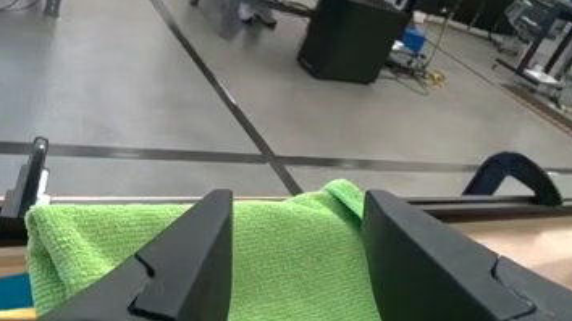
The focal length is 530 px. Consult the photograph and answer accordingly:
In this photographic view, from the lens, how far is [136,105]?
2.301m

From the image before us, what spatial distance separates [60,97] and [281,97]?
1.277m

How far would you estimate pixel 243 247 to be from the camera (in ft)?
0.757

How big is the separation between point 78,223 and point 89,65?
247.3cm

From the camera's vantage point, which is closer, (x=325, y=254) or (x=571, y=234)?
(x=325, y=254)

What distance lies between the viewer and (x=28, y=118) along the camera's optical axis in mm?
1914

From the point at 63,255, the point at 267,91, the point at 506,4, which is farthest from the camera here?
the point at 506,4

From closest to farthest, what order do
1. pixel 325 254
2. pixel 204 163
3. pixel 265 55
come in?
pixel 325 254 → pixel 204 163 → pixel 265 55

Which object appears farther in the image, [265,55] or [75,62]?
[265,55]

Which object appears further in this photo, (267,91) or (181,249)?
(267,91)

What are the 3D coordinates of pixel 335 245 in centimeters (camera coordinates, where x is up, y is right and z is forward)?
(-4.1, 2.3, 25.9)

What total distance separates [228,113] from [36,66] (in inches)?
35.80

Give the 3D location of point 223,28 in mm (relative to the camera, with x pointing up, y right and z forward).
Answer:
(900, -425, 3484)

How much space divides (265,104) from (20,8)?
55.22 inches

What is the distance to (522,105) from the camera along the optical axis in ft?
15.603

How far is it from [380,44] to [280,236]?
11.486 feet

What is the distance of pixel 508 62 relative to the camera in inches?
225.69

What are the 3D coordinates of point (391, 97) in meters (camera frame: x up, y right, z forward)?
(0.449, 0.741, 3.716)

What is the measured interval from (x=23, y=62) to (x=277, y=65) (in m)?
1.615

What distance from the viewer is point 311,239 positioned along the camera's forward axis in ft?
0.832

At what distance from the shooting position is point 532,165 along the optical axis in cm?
66.1

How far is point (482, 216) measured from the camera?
0.578 metres

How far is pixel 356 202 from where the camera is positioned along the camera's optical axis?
0.920 ft
